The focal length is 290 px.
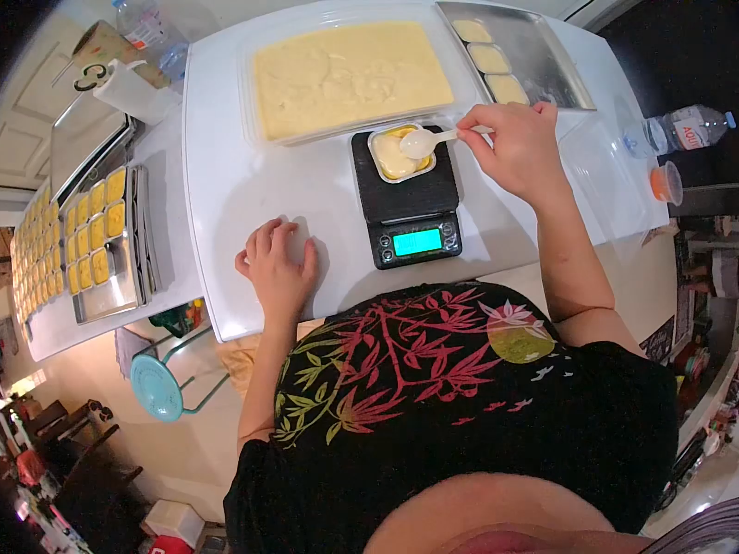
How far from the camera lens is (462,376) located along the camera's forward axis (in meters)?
0.195

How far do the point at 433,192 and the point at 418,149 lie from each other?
0.285 ft

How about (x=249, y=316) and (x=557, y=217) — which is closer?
(x=557, y=217)

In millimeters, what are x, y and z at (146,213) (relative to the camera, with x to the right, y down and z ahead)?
(-481, -141, 459)

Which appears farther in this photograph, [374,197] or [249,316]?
[249,316]

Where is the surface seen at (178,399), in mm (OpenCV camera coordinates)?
(-739, 452, 825)

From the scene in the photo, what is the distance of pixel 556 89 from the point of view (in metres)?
0.387

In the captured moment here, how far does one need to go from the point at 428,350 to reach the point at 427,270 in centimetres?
19.8

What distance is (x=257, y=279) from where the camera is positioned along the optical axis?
356 millimetres

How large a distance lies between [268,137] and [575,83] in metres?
0.628

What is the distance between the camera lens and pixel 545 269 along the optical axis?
0.918ft

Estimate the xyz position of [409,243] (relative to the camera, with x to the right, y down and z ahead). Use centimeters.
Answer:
(5.5, -4.6, 38.8)

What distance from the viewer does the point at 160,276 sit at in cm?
49.0

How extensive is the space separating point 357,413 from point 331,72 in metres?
0.399

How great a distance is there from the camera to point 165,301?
49.0 cm

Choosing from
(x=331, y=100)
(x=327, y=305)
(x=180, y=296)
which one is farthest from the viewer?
(x=180, y=296)

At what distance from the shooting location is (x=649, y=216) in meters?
0.414

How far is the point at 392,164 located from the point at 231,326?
13.30 inches

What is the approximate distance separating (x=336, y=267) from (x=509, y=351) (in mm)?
264

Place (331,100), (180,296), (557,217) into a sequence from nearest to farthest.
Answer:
(557,217)
(331,100)
(180,296)

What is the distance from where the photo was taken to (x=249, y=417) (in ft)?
1.071

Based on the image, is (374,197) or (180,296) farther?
(180,296)

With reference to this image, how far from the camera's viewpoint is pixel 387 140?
0.328 m
